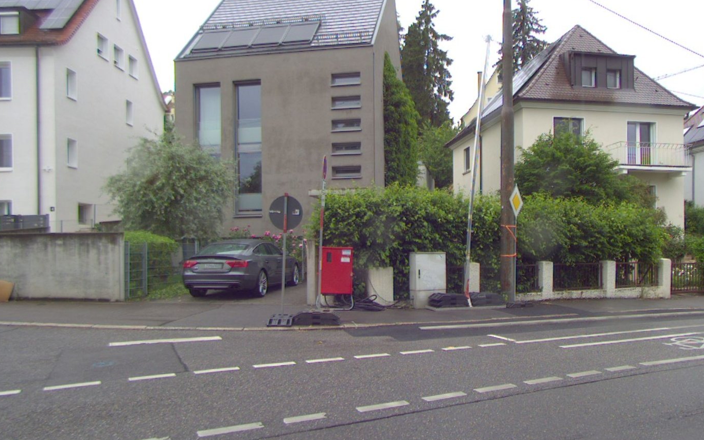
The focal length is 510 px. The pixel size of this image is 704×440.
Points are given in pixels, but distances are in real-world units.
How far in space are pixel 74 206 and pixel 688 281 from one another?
26862mm

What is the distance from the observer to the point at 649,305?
11766 mm

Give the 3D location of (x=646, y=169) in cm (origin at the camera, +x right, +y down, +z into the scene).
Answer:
(1447, -241, 2415)

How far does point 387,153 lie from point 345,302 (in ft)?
36.7

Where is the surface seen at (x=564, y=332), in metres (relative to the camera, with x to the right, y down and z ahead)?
(3.62, 1.84, 8.34)

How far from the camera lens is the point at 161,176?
14.5m

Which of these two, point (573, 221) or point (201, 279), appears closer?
point (201, 279)

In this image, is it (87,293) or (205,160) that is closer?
(87,293)

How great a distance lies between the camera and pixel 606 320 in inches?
389

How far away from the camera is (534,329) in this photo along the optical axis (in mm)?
8692

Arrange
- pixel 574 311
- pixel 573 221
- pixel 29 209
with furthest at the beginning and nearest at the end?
pixel 29 209, pixel 573 221, pixel 574 311

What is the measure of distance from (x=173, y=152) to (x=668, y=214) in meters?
22.8

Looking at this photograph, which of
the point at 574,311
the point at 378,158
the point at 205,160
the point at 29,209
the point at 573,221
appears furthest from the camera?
the point at 29,209

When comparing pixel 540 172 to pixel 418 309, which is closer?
pixel 418 309

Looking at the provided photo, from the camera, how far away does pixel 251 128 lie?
1985cm

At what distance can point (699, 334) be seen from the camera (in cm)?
812

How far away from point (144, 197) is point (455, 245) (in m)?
9.10

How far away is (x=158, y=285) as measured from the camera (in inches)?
523

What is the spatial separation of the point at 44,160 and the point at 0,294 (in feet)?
41.6

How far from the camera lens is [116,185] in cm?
1563

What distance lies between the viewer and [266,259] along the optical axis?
12263 millimetres

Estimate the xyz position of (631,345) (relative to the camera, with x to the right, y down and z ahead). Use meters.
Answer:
(4.18, 1.80, 7.25)

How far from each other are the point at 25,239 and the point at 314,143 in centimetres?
967
